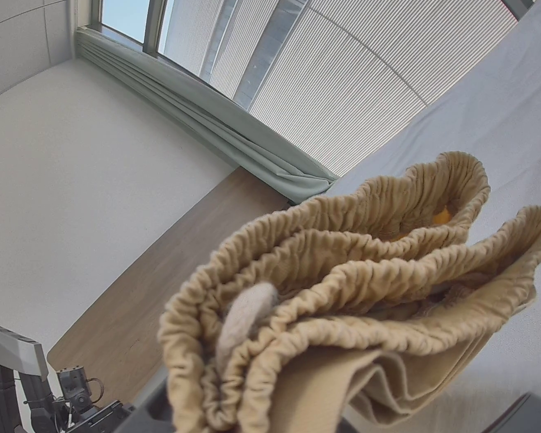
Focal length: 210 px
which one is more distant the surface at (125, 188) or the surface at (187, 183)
the surface at (187, 183)
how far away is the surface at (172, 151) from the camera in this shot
48.9 in
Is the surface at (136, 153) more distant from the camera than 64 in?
no
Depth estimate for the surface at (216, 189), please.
47.4 in
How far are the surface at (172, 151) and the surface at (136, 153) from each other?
9.1 in
